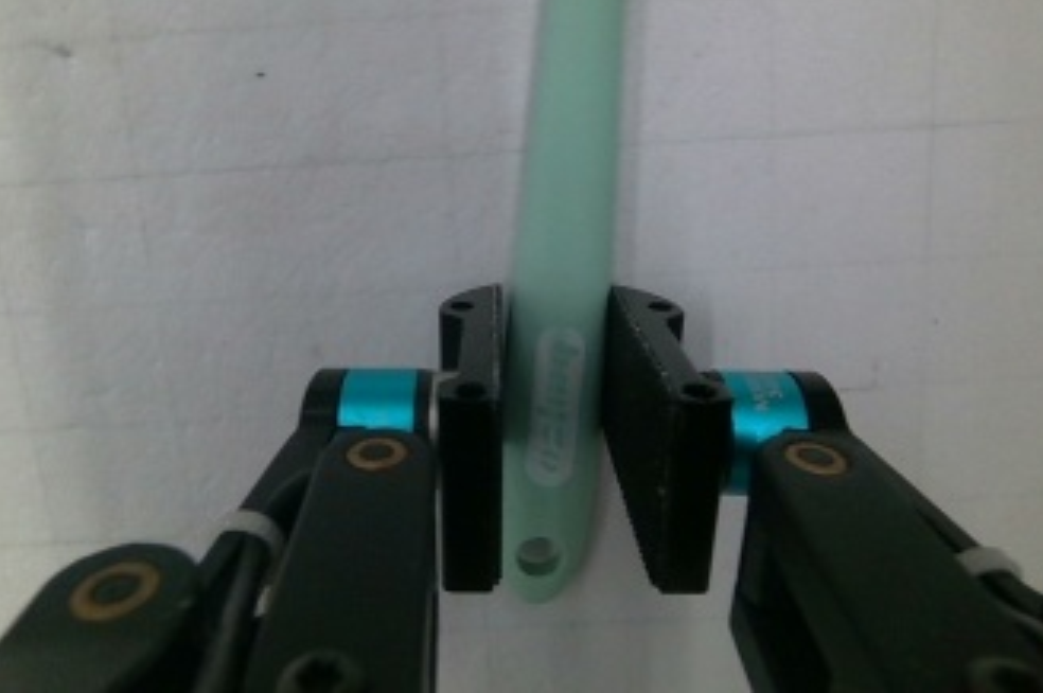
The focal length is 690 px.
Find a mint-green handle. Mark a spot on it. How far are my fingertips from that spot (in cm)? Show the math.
Where the fingertips would meet: at (549, 355), depth ≈ 11.4 cm
Mint-green handle: at (567, 201), depth ≈ 9.5 cm
Ahead = object depth − fingertip depth = 9.5 − 11.4 = -1.9 cm
Right of the fingertips ≈ 0.1 cm
Down from the fingertips ≈ -2.2 cm
Distance = √(ahead² + right² + down²) = √((-1.9)² + 0.1² + (-2.2)²) = 2.9 cm
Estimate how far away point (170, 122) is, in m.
0.103
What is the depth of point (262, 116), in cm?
10.2
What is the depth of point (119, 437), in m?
0.112
